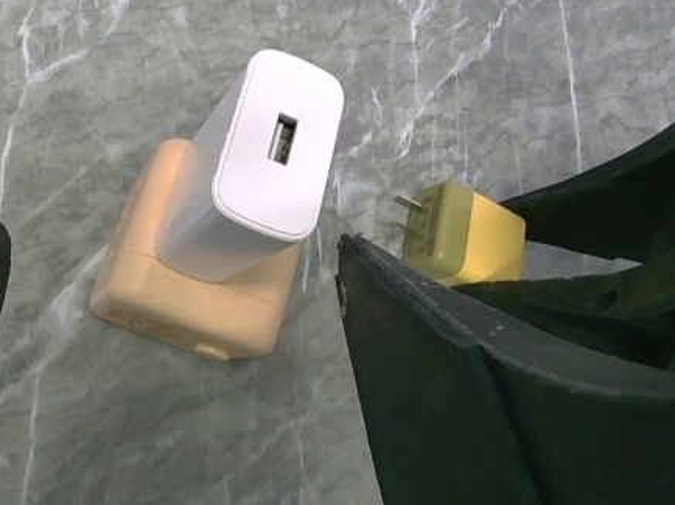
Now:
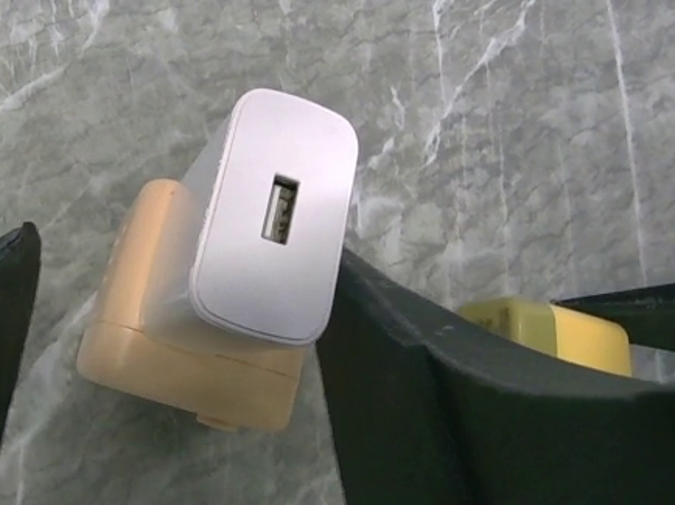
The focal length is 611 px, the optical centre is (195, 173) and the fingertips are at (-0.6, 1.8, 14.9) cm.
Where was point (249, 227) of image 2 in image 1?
[258, 149]
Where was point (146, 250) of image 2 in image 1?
[162, 194]
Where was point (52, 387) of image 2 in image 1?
[65, 323]
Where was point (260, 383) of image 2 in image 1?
[252, 309]
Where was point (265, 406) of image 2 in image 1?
[255, 329]
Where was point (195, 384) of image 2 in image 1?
[198, 308]
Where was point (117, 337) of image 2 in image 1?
[134, 263]
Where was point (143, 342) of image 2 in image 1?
[157, 267]
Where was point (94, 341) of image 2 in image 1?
[113, 268]
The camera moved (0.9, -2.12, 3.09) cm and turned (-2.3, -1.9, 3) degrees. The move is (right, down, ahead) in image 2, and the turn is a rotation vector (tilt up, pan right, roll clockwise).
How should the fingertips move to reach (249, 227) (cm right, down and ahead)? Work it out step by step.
In image 1: (258, 149)
Lens distortion: small
Corrected for the turn = (258, 149) rotated by (2.3, 1.9, -3) degrees = (277, 120)
Disparity in y = 120 - 227 = -107 px
Pixels from centre = 120 - 173 = -53 px
Depth = (focal length * move down - pixels from centre * move ahead) / disparity = (611 * (-2.12) - (-53) * 3.09) / (-107) = (-1295.32 - (-163.77)) / (-107) = -1131.55 / (-107) = 10.6 cm
Right of the camera = (x - centre x) * depth / focal length = (249 - 195) * 10.6 / 611 = 0.9 cm
Down from the camera = (y - centre y) * depth / focal length = (227 - 173) * 10.6 / 611 = 0.9 cm
From the fingertips = (right, down, depth) - fingertips = (0.9, 0.9, 10.6) - (-0.6, 1.8, 14.9) = (1.5, -0.9, -4.3) cm
Between the fingers? no
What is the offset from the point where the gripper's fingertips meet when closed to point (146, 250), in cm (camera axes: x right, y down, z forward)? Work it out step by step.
In image 1: (162, 194)
Lens distortion: small
Corrected for the turn = (162, 194) rotated by (2.3, 1.9, -3) degrees = (183, 171)
Disparity in y = 171 - 250 = -79 px
Pixels from centre = 171 - 173 = -2 px
Depth = (focal length * move down - pixels from centre * move ahead) / disparity = (611 * (-2.12) - (-2) * 3.09) / (-79) = (-1295.32 - (-6.18)) / (-79) = -1289.14 / (-79) = 16.3 cm
Right of the camera = (x - centre x) * depth / focal length = (146 - 195) * 16.3 / 611 = -1.3 cm
Down from the camera = (y - centre y) * depth / focal length = (250 - 173) * 16.3 / 611 = 2.1 cm
From the fingertips = (right, down, depth) - fingertips = (-1.3, 2.1, 16.3) - (-0.6, 1.8, 14.9) = (-0.7, 0.3, 1.4) cm
Between the fingers? maybe
